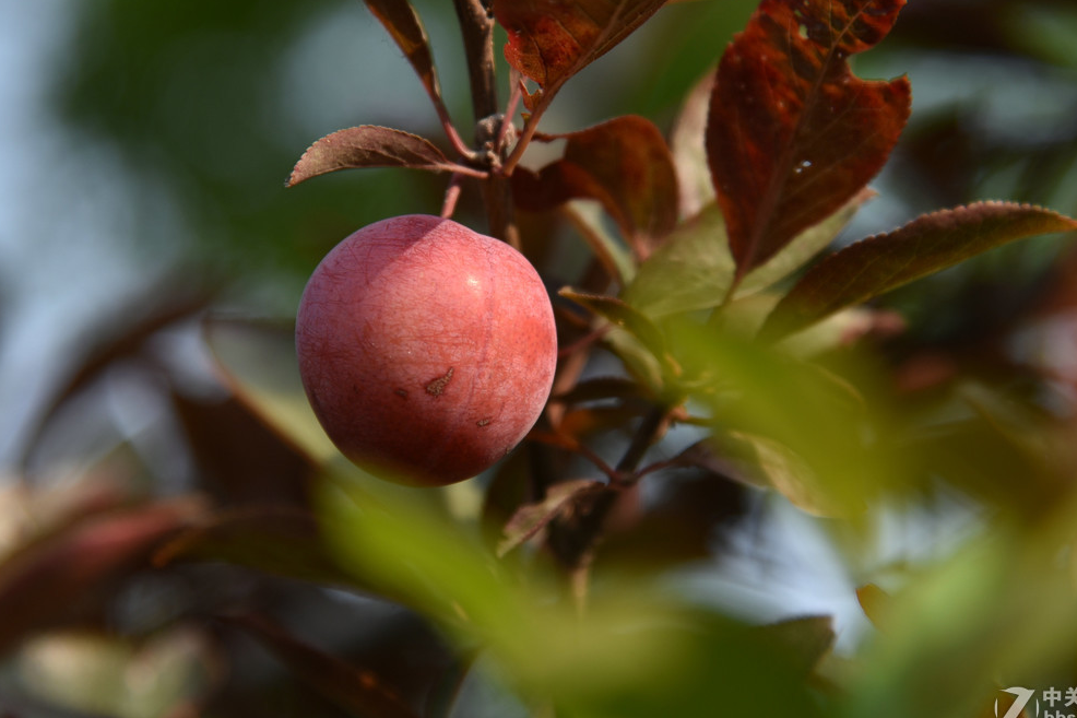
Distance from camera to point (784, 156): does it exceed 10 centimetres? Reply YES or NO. YES
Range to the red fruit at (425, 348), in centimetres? 14.3 centimetres
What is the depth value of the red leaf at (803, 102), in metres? 0.157 metres
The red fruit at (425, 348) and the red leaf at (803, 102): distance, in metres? 0.055 metres
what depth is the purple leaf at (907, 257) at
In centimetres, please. 15.4 centimetres
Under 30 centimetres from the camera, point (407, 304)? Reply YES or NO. YES
